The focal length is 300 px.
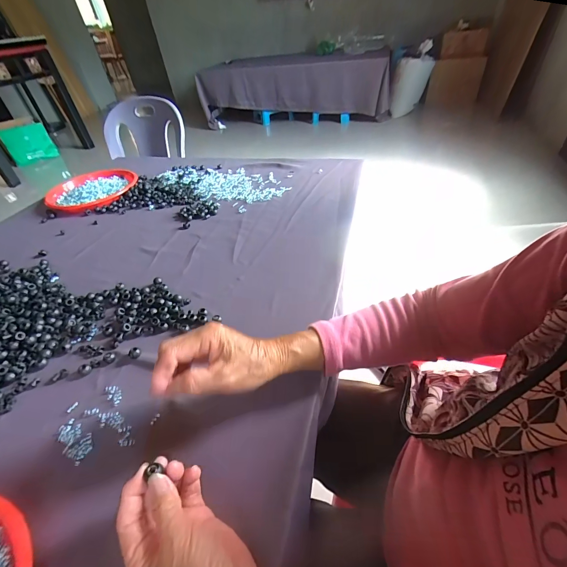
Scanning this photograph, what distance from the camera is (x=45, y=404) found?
1.272ft

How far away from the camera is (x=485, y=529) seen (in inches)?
9.10

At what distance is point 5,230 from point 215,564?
2.857 feet

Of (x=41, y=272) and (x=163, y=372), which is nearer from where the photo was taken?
(x=163, y=372)

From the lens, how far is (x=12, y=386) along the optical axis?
0.406 m

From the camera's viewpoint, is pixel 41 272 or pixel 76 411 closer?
pixel 76 411

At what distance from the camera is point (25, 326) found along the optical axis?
0.473 metres

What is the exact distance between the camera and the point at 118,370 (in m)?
0.415

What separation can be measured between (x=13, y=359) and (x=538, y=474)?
60.7cm

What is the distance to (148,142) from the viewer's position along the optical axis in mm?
1216

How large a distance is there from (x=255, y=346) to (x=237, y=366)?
0.030 m

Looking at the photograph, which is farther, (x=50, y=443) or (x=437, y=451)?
(x=50, y=443)

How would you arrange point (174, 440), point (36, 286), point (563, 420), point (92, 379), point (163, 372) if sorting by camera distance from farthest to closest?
point (36, 286) > point (92, 379) > point (174, 440) > point (163, 372) > point (563, 420)

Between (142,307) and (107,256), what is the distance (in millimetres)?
205

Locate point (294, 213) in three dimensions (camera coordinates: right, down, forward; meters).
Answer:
(0.025, -0.164, 0.710)

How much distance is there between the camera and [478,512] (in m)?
0.241

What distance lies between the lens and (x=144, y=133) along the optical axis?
118.4 centimetres

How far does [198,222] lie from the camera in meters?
0.688

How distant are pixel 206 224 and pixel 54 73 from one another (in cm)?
231.4

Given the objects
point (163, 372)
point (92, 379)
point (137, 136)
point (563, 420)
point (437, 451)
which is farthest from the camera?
point (137, 136)

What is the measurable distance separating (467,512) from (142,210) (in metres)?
0.807

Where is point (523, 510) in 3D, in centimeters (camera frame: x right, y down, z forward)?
(16.9, 16.0, 21.3)

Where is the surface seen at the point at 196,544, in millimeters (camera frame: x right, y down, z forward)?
(-66, 198, 229)
